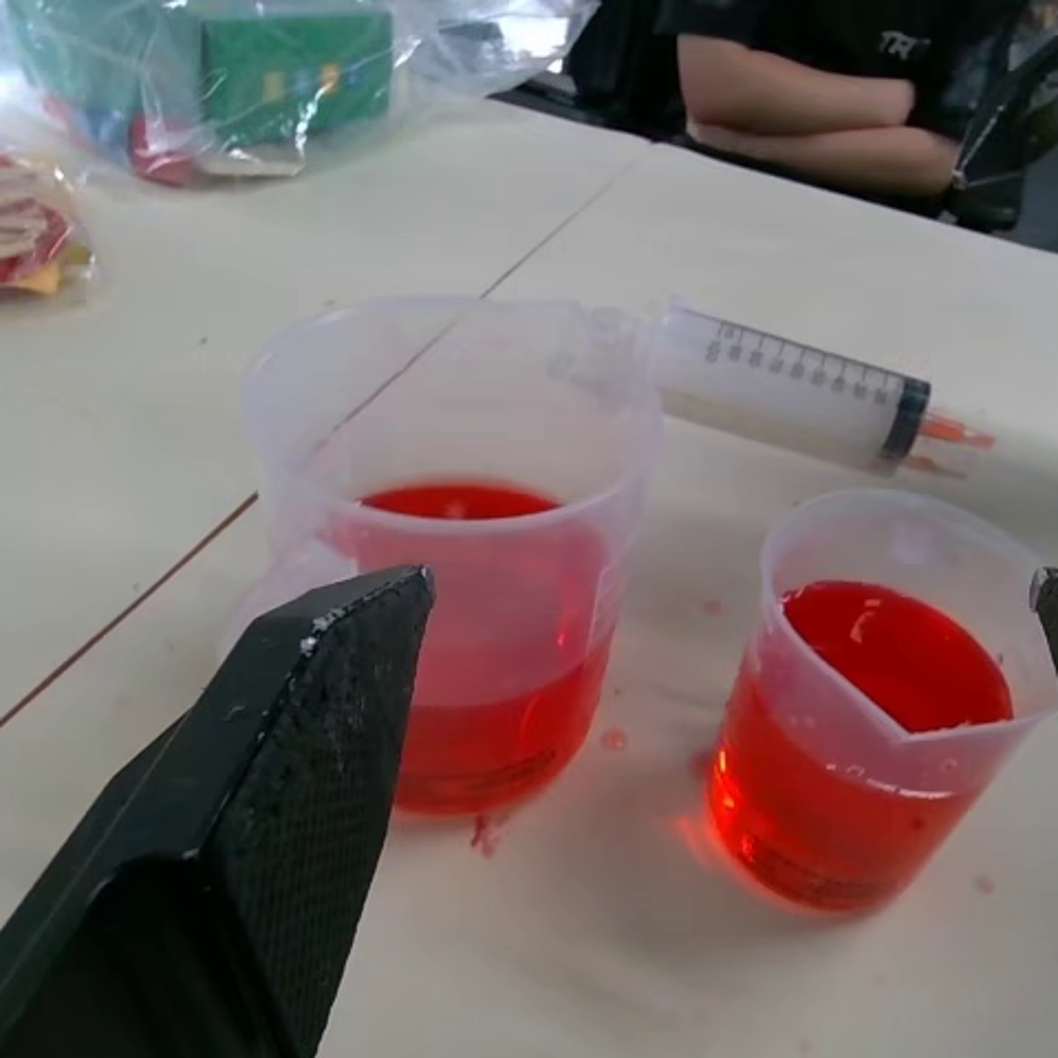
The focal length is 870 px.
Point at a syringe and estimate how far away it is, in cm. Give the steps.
Location: (794, 389)
Edge pixels: (658, 355), (970, 449)
Size in pixels = sqrt((970 - 658)^2 + (449 - 355)^2) = 326 px
True size ≈ 15.8 cm
Depth = focal length * true size / size in pixels = 870 * 15.8 / 326 = 42.2 cm
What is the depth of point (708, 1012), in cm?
21.3
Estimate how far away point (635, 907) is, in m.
0.229
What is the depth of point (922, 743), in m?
0.181
